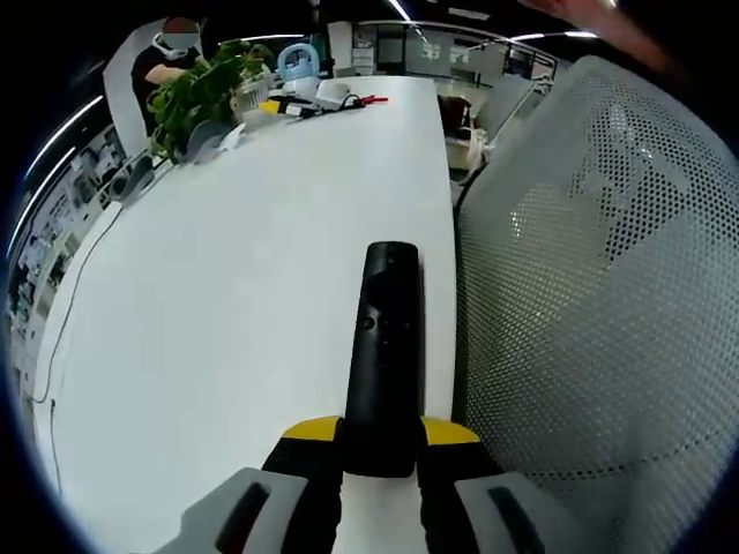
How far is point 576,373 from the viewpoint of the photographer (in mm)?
78

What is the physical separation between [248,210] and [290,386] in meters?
0.198

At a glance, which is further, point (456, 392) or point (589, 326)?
point (456, 392)

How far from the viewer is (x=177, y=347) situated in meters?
0.142

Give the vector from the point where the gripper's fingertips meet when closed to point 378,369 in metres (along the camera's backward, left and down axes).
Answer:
(0.012, -0.001, -0.014)

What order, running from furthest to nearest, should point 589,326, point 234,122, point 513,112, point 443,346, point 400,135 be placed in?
point 513,112 → point 234,122 → point 400,135 → point 443,346 → point 589,326

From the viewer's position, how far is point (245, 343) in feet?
0.481

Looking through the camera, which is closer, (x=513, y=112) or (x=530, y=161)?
(x=530, y=161)

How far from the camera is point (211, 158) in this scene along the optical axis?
0.354 meters

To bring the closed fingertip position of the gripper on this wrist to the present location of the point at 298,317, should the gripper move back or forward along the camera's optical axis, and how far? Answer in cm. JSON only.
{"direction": "forward", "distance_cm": 3.3}

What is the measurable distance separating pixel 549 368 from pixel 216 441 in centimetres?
19.6

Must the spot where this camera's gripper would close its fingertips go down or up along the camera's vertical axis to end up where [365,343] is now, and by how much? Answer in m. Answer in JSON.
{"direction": "up", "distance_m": 0.026}

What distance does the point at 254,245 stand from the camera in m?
0.197

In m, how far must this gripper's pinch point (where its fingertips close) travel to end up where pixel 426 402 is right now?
0.030

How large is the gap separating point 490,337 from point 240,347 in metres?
0.162

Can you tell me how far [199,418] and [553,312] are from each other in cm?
22.3

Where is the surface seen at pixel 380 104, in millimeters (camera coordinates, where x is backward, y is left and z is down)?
(-467, 1, -468)

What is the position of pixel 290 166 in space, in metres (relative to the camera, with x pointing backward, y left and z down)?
(-0.280, 0.122, -0.172)

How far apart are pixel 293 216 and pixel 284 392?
6.37 inches

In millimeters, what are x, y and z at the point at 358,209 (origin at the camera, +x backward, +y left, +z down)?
(-217, 21, -79)

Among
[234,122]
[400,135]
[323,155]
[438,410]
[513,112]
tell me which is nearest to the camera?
[438,410]

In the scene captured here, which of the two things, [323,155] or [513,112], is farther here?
[513,112]

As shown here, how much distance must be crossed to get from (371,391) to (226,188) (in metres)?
0.325

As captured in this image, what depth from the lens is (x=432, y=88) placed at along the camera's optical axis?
0.663 m

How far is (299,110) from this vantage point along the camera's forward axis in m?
0.389

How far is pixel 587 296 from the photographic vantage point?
0.269 feet

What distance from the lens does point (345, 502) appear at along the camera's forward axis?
0.309ft
